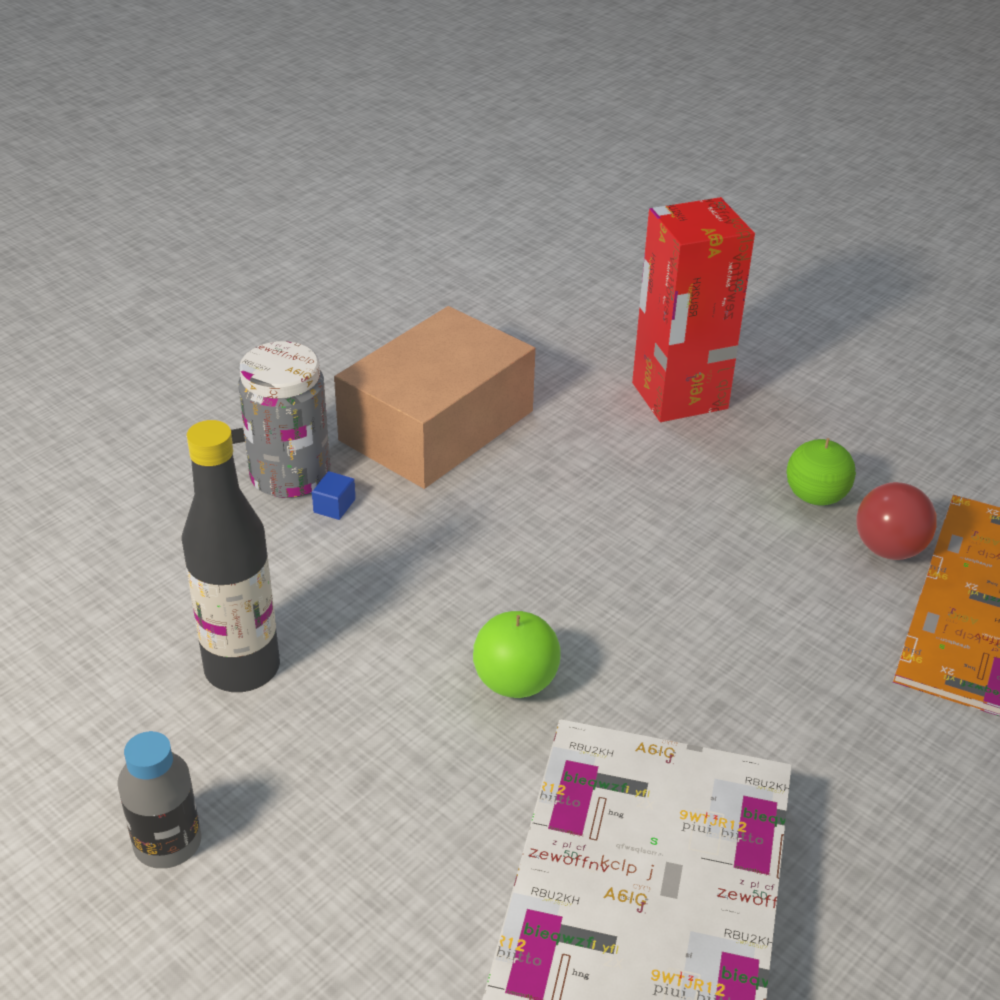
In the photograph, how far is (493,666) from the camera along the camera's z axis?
1072 mm

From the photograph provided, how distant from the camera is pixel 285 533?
1248 millimetres

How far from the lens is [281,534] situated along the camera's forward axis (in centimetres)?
124.7

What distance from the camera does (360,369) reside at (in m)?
1.308

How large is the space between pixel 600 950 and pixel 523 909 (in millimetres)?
56

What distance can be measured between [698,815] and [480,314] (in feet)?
2.290

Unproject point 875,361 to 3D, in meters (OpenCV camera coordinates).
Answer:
(0.387, -0.143, 1.467)

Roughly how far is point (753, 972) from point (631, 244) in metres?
0.952

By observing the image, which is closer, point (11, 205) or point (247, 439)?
point (247, 439)

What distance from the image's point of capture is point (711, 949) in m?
0.902

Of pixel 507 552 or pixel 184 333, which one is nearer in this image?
pixel 507 552

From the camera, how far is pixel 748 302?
60.97 inches

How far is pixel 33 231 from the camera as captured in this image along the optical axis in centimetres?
163.5

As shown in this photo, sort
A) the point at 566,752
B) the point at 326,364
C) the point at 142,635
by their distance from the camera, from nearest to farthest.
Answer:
the point at 566,752 < the point at 142,635 < the point at 326,364

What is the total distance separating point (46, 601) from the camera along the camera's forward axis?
117.8cm

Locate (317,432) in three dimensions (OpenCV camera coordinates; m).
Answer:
(-0.160, -0.059, 1.250)

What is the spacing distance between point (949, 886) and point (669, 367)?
55.0cm
